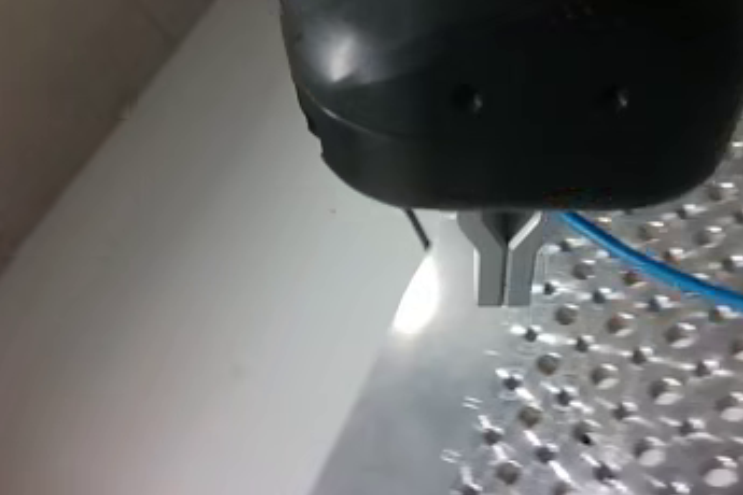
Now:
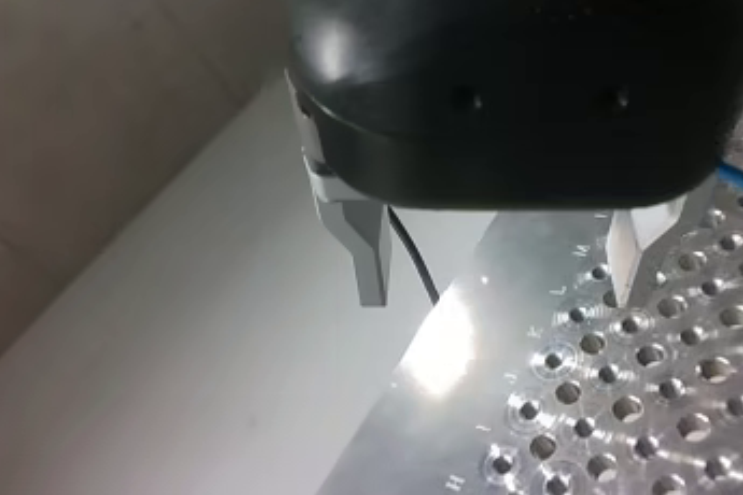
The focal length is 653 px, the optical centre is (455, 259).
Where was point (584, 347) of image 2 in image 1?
[559, 319]
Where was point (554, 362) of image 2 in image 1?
[531, 336]
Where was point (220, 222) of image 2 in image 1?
[159, 187]
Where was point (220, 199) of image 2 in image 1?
[157, 162]
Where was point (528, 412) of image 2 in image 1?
[512, 384]
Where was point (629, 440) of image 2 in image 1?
[607, 405]
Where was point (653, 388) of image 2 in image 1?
[623, 354]
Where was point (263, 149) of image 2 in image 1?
[197, 108]
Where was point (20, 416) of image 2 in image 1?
out of view
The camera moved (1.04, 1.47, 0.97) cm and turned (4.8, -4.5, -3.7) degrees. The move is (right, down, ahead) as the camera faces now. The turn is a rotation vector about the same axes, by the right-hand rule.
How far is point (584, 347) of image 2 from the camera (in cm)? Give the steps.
In image 1: (559, 319)
Lens distortion: small
Corrected for the turn = (559, 319) rotated by (-4.8, 4.5, 3.7) degrees = (608, 385)
Shift in y = 385 - 347 = 38 px
Pixels from centre = 385 - 259 = 126 px
Depth = (focal length * move down - pixels from centre * move ahead) / shift = (653 * 1.47 - 126 * 0.97) / 38 = (959.91 - 122.22) / 38 = 837.69 / 38 = 22.0 cm
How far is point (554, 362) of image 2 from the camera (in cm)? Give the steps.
In image 1: (531, 336)
Lens distortion: small
Corrected for the turn = (531, 336) rotated by (-4.8, 4.5, 3.7) degrees = (578, 400)
Shift in y = 400 - 362 = 38 px
Pixels from centre = 400 - 259 = 141 px
Depth = (focal length * move down - pixels from centre * move ahead) / shift = (653 * 1.47 - 141 * 0.97) / 38 = (959.91 - 136.77) / 38 = 823.14 / 38 = 21.7 cm
